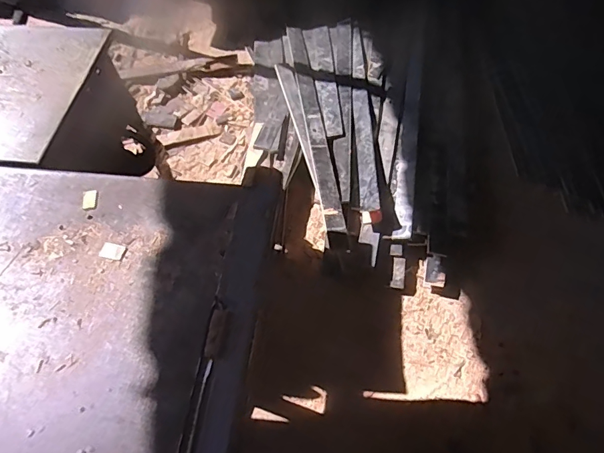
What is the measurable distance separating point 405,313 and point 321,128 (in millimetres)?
759

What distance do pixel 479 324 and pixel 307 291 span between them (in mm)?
566

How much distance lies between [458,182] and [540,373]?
25.72 inches

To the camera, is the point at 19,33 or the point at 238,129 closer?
the point at 19,33

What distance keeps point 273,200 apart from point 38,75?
2.174ft

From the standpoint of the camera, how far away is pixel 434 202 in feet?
4.738

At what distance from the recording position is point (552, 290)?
1.574 m

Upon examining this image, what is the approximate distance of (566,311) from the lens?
1556mm

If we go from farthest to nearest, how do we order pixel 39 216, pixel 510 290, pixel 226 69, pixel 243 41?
pixel 243 41, pixel 226 69, pixel 510 290, pixel 39 216

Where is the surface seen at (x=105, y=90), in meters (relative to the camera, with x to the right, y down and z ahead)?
(-0.436, -0.304, 1.004)

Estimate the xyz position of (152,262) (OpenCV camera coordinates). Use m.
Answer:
(-0.241, 0.059, 0.736)

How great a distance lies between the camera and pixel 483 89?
1.863 m

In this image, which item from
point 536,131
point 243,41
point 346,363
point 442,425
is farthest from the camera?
point 243,41

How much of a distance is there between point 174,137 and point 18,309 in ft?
4.160

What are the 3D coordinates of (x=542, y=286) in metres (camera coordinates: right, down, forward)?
(0.898, 0.226, 1.585)

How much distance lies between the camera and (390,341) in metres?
1.376

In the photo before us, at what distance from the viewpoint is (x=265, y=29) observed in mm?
2348

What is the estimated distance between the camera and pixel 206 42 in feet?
7.294

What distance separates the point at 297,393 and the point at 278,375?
0.080m

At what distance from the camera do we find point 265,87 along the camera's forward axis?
1.932 metres

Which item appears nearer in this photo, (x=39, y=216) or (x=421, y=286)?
(x=39, y=216)

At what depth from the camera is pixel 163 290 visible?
0.711 m

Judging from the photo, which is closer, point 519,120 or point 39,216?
point 39,216
